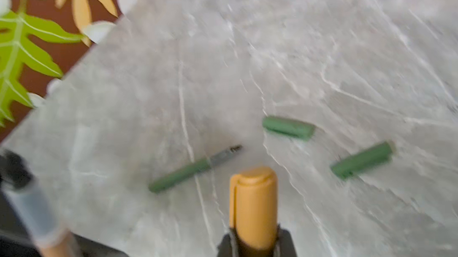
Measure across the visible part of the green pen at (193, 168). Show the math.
True span ≈ 12.3 cm
Endpoints: (149, 189), (242, 147)
Span in pixels = √((242 − 149)² + (189 − 147)²) = 102 px
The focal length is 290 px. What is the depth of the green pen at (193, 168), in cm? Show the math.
Depth = focal length × true span / span in pixels = 290 × 12.3 / 102 = 35.0 cm
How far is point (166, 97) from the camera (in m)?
0.43
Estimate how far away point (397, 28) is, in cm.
35.0
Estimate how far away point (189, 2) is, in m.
0.55
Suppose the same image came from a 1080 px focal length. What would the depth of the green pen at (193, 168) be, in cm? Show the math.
Depth = focal length × true span / span in pixels = 1080 × 12.3 / 102 = 130.2 cm
